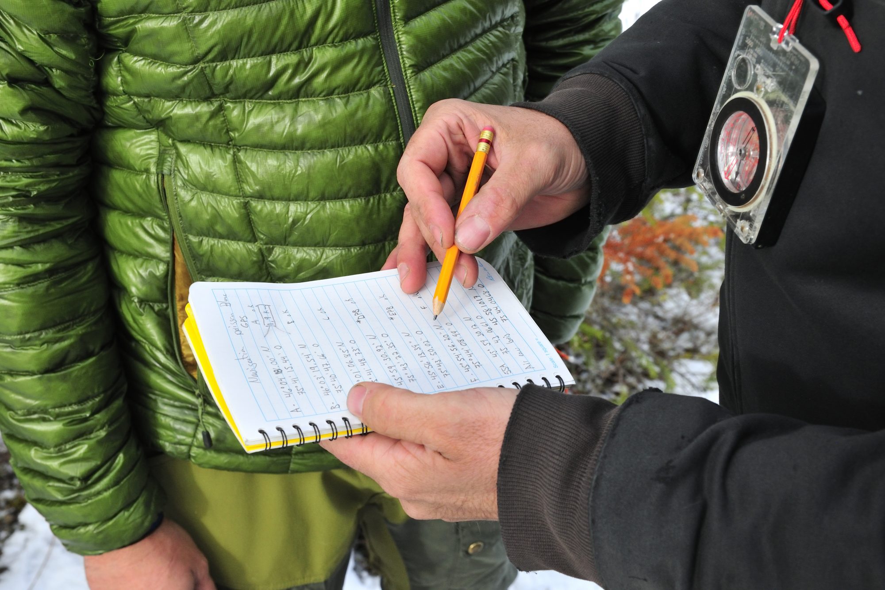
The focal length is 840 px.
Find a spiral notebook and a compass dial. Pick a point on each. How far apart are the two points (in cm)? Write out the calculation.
Spiral notebook: at (350, 345), depth ≈ 45.2 cm
Compass dial: at (740, 151), depth ≈ 43.2 cm
Offset across the image ≈ 22.7 cm
Depth offset = 45.2 - 43.2 = 2.0 cm
Total distance = √(offset across the image² + depth offset²) = √(22.7² + 2.0²) = 22.8 cm
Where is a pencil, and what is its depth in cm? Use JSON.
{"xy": [463, 203], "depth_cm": 46.3}
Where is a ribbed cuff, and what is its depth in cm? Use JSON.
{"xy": [550, 479], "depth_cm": 37.4}
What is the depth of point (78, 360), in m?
0.521
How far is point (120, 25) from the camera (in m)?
0.460
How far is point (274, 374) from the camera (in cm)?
42.5
